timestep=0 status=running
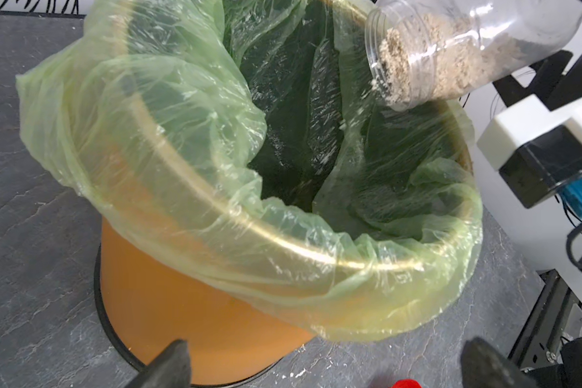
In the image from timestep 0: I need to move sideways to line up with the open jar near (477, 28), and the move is 3.7 inches to the right.
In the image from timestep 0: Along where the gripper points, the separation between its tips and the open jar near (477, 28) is 6.0 inches.
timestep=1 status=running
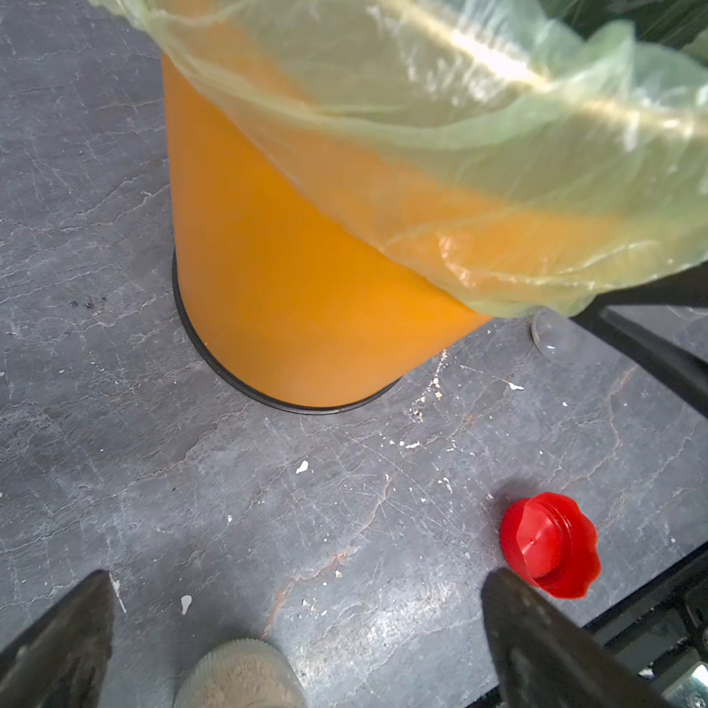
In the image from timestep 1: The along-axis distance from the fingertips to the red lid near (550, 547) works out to 6.6 inches.
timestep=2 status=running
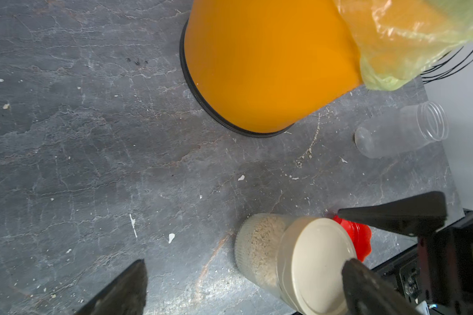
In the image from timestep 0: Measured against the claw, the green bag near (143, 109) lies left.
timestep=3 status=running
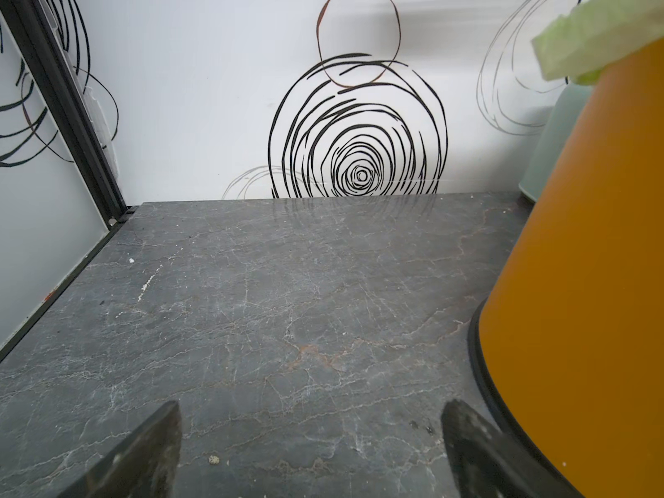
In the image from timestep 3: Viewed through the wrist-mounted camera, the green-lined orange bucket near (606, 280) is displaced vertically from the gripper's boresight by 0.6 inches up.
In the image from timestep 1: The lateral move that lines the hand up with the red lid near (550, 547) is 8.4 inches to the right.
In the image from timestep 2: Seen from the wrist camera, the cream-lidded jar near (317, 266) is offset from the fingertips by 2.5 inches to the right.
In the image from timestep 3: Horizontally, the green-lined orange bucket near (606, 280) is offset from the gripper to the right.
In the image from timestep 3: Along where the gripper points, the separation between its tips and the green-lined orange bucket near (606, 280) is 2.0 inches.
